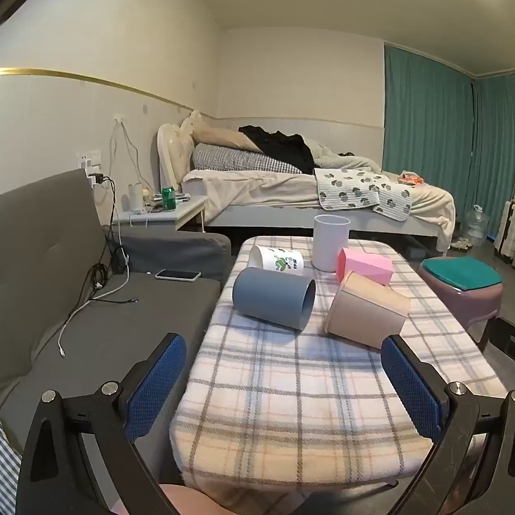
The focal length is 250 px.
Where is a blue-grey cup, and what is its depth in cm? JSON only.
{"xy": [281, 299], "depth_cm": 30.5}
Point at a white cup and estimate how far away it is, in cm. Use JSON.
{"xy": [331, 229], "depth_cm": 45.4}
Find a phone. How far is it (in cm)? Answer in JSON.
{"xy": [165, 275], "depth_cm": 84.3}
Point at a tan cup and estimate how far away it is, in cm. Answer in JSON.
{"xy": [367, 311], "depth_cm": 26.7}
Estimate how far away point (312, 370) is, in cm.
26.5
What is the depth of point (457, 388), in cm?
6.1
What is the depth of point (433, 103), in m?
2.384
